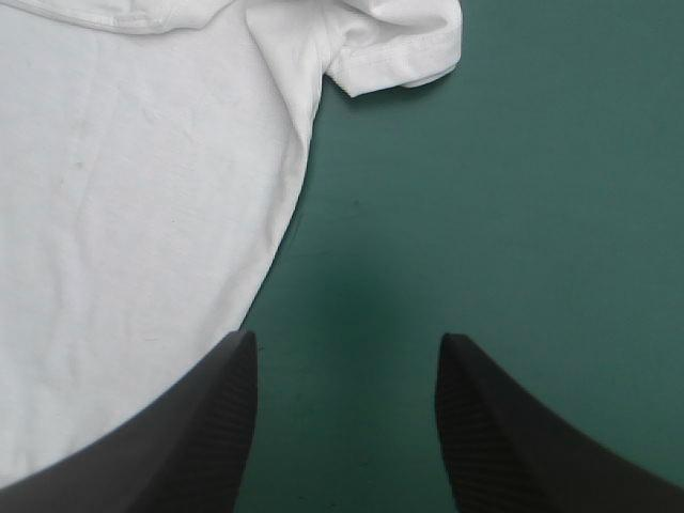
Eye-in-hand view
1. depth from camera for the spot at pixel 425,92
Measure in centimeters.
About 32.6 cm.
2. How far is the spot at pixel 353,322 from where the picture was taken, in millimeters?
About 318 mm.
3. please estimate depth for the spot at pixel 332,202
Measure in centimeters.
About 32.3 cm.
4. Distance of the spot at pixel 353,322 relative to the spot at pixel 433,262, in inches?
About 2.4 in.
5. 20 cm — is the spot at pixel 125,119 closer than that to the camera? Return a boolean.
False
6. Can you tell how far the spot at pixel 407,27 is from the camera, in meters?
About 0.303 m.
